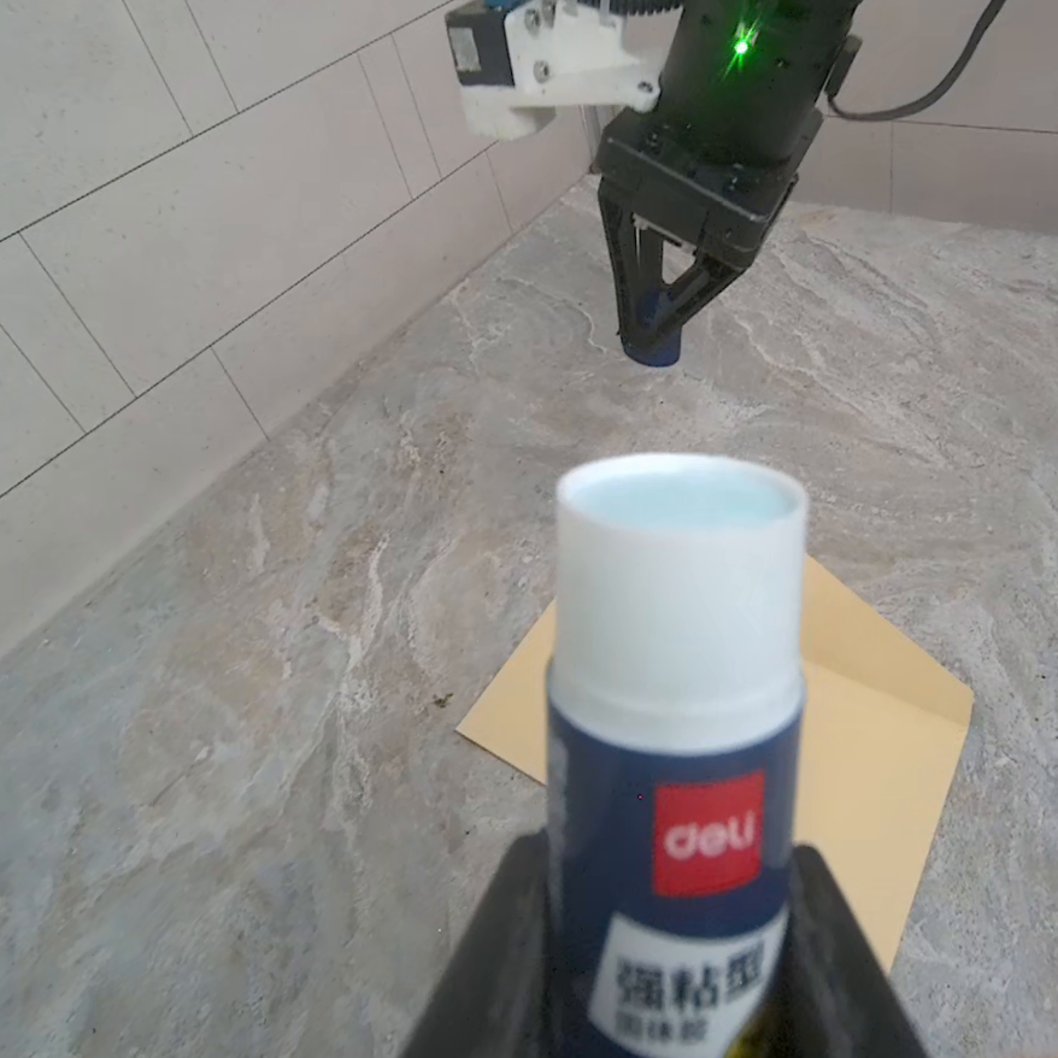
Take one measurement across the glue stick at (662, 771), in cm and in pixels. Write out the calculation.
Actual size ~ 2.1 cm
Edges: (548, 771), (795, 773)
Apparent size = sqrt((795 - 548)**2 + (773 - 771)**2) = 247 px
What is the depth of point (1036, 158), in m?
0.666
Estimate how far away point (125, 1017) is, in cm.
34.1
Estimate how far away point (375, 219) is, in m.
0.689
